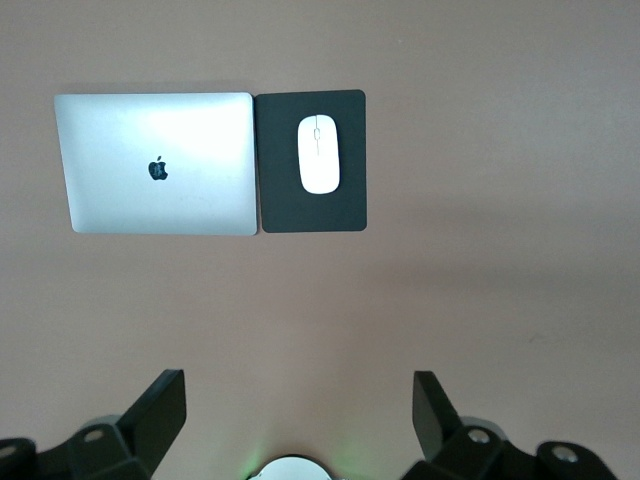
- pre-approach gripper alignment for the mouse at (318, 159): right: 0.3 cm; up: 15.1 cm
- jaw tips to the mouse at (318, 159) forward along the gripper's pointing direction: 42.3 cm
